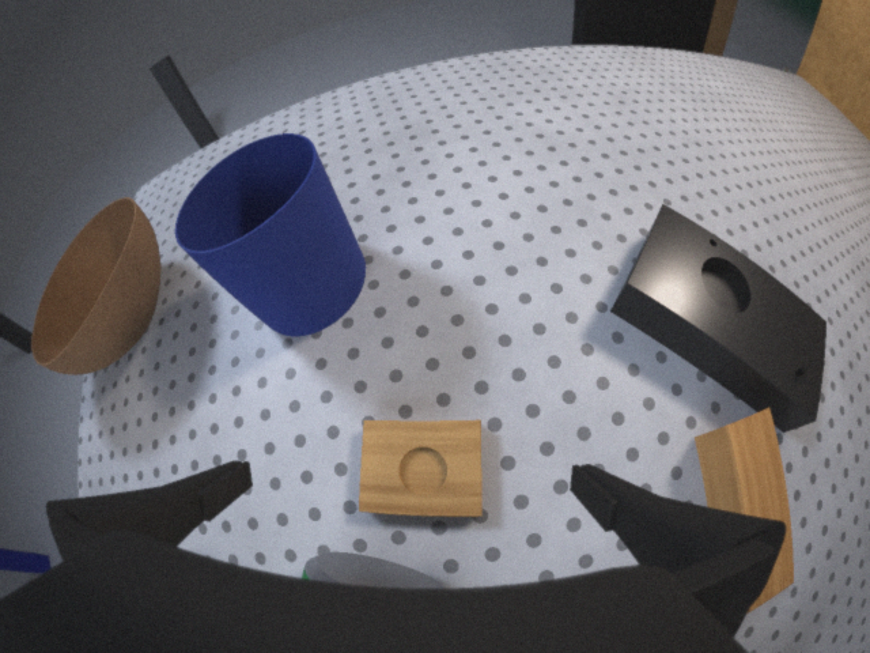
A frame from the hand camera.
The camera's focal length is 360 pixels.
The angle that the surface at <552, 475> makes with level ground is 0 degrees.
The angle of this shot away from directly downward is 27 degrees.
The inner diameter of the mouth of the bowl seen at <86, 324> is 17 cm.
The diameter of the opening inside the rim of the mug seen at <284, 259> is 9 cm.
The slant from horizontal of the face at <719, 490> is 90 degrees.
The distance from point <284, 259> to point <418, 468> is 12 cm.
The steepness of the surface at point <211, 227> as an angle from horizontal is 90 degrees.
